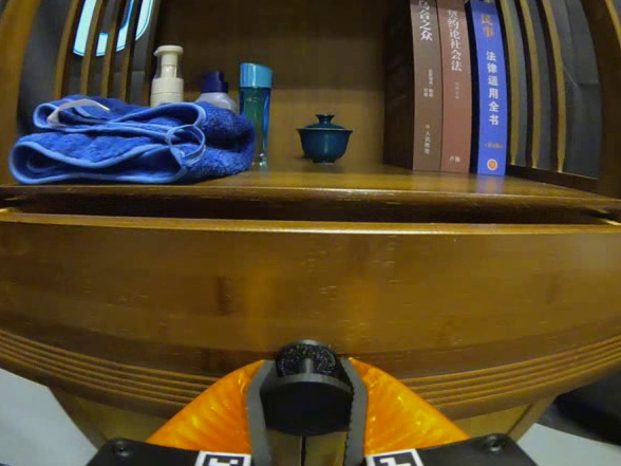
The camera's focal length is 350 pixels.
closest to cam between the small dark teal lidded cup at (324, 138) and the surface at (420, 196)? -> the surface at (420, 196)
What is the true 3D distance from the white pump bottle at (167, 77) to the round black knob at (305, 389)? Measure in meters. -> 0.426 m
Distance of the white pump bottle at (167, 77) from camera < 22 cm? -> no
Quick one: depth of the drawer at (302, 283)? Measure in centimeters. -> 14.1 cm
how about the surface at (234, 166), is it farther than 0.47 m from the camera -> no
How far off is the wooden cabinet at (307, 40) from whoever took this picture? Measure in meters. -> 0.465 m
